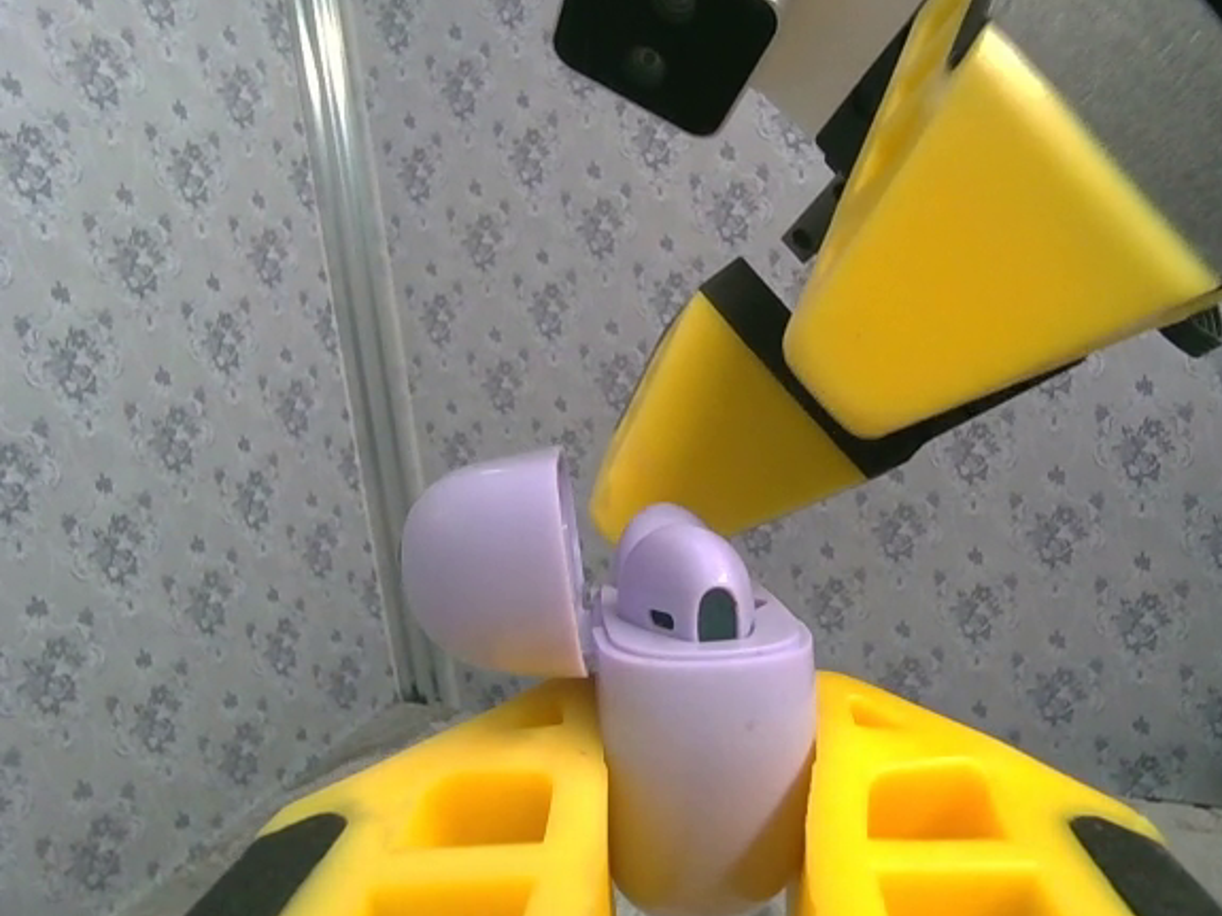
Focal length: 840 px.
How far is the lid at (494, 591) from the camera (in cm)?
7.6
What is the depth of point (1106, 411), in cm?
59.1
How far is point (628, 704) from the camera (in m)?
0.07
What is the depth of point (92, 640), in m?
0.56
